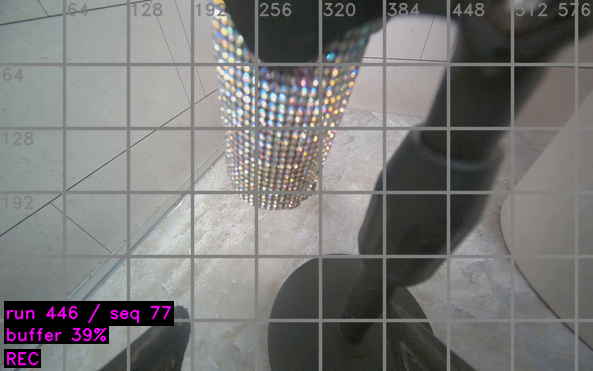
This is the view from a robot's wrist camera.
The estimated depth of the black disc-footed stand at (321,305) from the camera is 15.0 cm.
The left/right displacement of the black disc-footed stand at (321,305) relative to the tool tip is 2.4 cm right.
